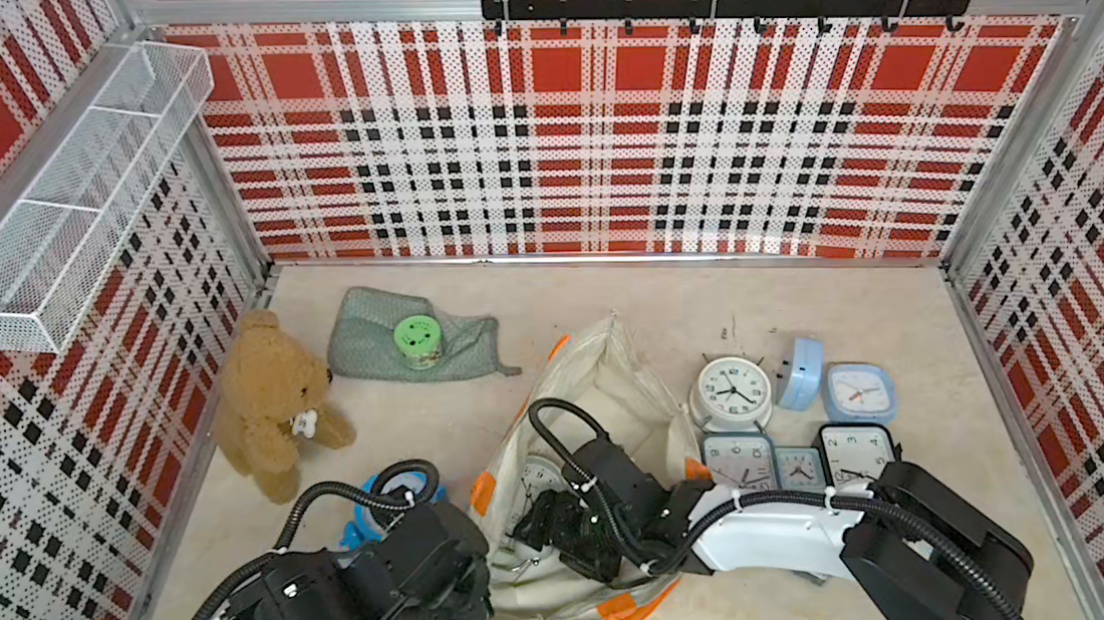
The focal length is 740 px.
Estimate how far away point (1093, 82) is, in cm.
94.7
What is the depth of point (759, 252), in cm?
127.8
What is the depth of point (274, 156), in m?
1.11
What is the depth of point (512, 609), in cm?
83.7
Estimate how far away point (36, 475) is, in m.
0.77
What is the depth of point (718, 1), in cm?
89.1
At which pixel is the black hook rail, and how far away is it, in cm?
(891, 7), 90.6 cm
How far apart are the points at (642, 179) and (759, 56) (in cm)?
25.4
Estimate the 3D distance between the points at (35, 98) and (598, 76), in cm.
65.5
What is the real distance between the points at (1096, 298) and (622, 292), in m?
0.65
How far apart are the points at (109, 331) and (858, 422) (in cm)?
96.2
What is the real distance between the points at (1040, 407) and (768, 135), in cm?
55.7
